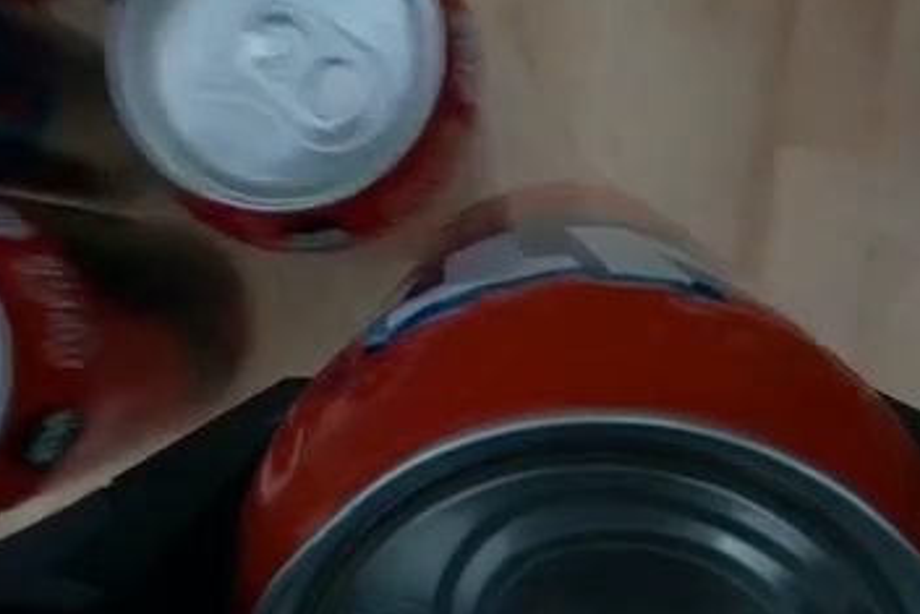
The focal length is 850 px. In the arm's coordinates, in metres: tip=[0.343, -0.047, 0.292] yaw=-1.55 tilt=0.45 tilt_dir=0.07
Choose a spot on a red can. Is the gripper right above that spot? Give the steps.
Red can: at (599, 487)
Going straight down, the gripper lands at: (564, 426)
Offset right in the picture ≈ 0.000 m
Offset up in the picture ≈ -0.001 m
Picture right, in the arm's axes = (cos(yaw), sin(yaw)) = (cos(-1.55), sin(-1.55)) = (0.021, -1.000)
Picture up, in the arm's axes = (-sin(yaw), cos(yaw)) = (1.000, 0.021)
Move = offset right · picture right + offset up · picture up = 0.000 · (0.021, -1.000) + (-0.001) · (1.000, 0.021) = (-0.001, 0.000) m
Goal = tip + move = (0.343, -0.047) + (-0.001, 0.000) = (0.342, -0.047) m
Distance to move = √((-0.001)² + 0.000²) = 0.001 m
Lined up (within 0.02 m)? 0.001 < 0.02, so yes
